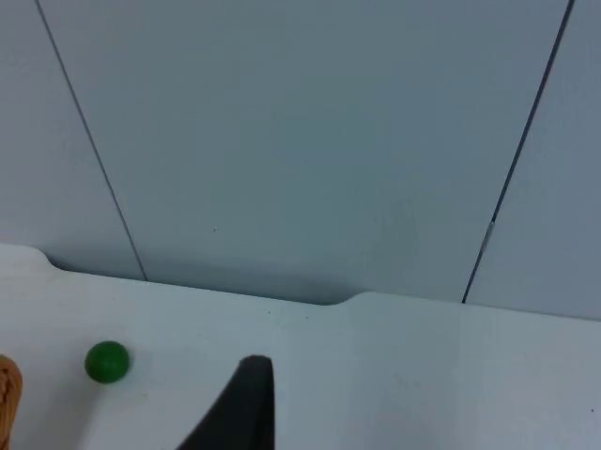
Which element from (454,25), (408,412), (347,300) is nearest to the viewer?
(454,25)

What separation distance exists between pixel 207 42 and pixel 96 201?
26.9 cm

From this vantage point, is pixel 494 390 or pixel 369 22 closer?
pixel 369 22

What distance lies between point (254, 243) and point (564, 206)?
325 millimetres

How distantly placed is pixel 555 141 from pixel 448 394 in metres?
0.280

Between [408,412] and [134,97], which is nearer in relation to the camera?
[134,97]

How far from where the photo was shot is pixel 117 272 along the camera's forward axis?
0.762 metres

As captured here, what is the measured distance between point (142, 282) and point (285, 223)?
0.213m

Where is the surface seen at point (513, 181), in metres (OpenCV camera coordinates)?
(0.193, -0.054, 0.519)

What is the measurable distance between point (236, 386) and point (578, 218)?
1.713 feet

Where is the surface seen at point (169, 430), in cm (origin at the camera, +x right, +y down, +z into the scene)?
(-13.2, 19.3, 58.6)

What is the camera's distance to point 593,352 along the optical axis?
633 mm

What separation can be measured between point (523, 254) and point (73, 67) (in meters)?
0.469

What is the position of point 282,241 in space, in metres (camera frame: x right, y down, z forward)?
(-0.020, 0.000, 0.649)

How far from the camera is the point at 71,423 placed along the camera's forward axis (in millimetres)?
594

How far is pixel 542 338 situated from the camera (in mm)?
646

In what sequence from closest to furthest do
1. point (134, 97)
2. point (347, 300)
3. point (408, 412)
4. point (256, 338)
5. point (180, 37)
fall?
1. point (180, 37)
2. point (134, 97)
3. point (408, 412)
4. point (256, 338)
5. point (347, 300)

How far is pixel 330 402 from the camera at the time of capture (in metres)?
0.601

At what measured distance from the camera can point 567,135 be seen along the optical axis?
0.472 m

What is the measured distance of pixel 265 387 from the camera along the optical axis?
98 millimetres

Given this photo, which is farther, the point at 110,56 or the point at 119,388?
the point at 119,388

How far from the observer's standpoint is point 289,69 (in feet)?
1.544

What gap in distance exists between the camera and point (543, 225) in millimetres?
556
